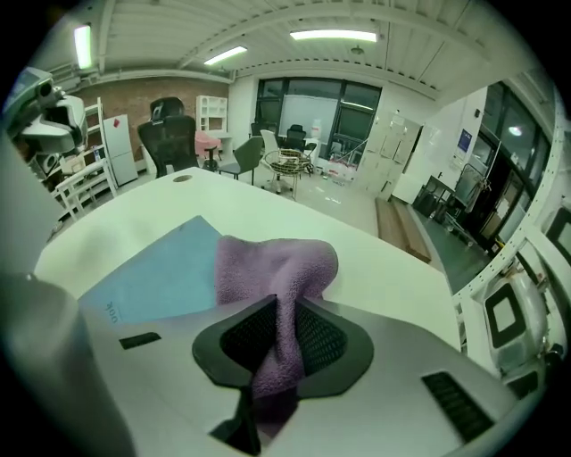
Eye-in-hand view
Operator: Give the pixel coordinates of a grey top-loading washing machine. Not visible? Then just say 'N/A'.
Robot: N/A
